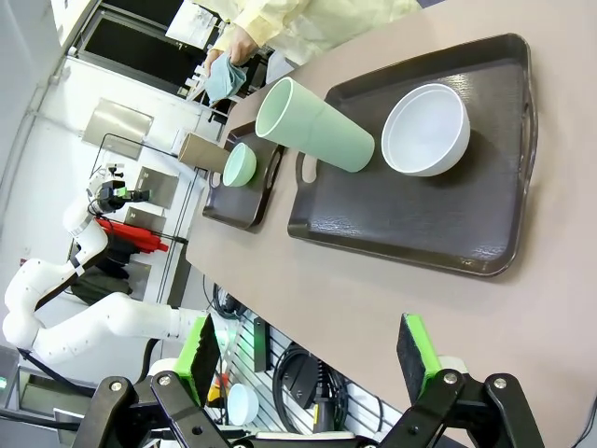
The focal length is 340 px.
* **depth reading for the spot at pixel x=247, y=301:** 68.5 cm.
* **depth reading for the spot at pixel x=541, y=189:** 27.1 cm.
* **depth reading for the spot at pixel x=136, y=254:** 398.6 cm.
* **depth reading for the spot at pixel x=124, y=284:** 391.3 cm.
